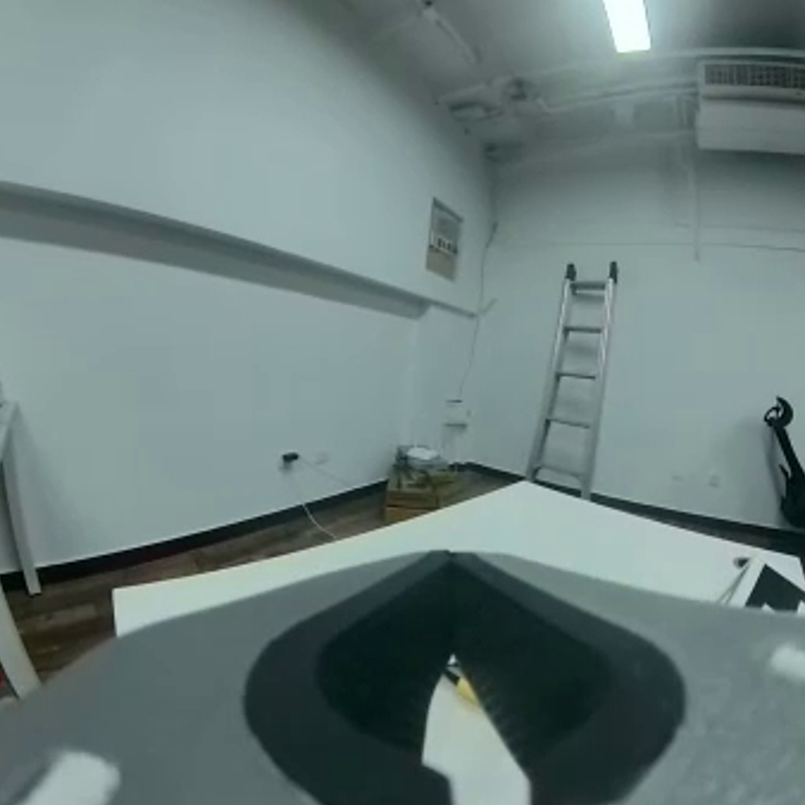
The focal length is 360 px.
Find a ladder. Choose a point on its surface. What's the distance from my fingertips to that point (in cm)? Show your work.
Where the fingertips would meet: at (470, 536), depth ≈ 11.0 cm
Ladder: at (572, 332), depth ≈ 266.4 cm
Forward = object depth - fingertip depth = 266.4 - 11.0 = 255.4 cm
Right of the fingertips ≈ 96.5 cm
Down from the fingertips ≈ -35.8 cm
Total distance = sqrt(forward^2 + right^2 + down^2) = sqrt(255.4^2 + 96.5^2 + (-35.8)^2) = 275.4 cm
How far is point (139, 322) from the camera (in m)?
1.177
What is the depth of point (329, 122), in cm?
166.1
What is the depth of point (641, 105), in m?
2.138
